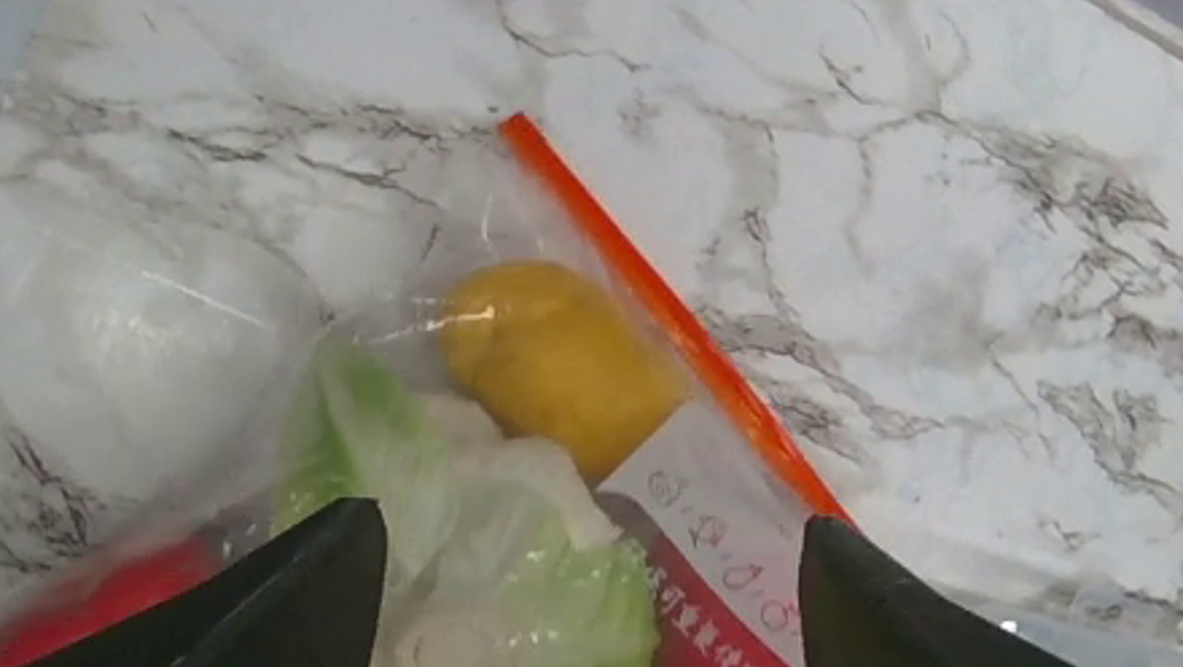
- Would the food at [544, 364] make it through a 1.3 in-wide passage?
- no
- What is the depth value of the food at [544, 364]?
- 316 mm
